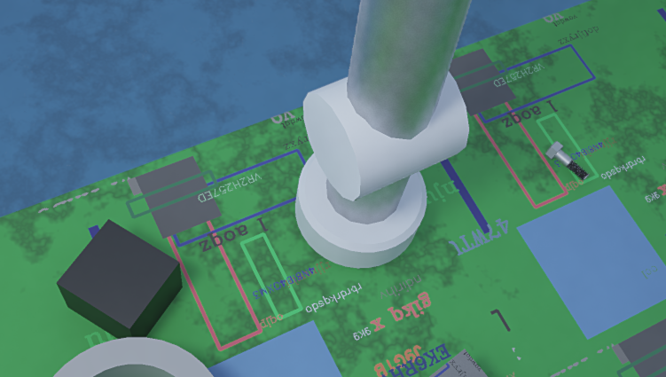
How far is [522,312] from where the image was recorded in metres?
0.574

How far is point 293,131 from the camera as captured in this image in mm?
618

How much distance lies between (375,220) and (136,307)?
158mm

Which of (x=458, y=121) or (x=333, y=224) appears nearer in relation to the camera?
(x=458, y=121)

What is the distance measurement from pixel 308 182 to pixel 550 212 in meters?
0.180

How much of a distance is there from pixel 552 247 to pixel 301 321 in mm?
185

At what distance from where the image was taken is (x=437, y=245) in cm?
59.0

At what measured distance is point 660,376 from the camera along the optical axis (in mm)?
564

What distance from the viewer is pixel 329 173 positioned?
19.66 inches

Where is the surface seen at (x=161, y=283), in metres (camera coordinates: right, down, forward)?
(-0.101, 0.056, 0.510)

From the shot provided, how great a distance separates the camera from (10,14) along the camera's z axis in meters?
1.756

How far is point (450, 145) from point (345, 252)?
0.370 ft

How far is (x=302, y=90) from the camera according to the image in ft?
5.750

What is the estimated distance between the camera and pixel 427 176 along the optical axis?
2.013 ft

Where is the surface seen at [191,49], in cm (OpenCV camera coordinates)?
(-29.2, -28.7, 176.7)

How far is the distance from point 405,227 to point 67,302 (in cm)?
21.6

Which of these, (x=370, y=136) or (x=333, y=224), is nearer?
(x=370, y=136)

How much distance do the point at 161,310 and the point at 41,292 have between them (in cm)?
7.8

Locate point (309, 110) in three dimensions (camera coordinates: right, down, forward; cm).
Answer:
(-1.3, -4.4, 48.6)

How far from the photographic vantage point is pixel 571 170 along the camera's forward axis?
2.045 feet
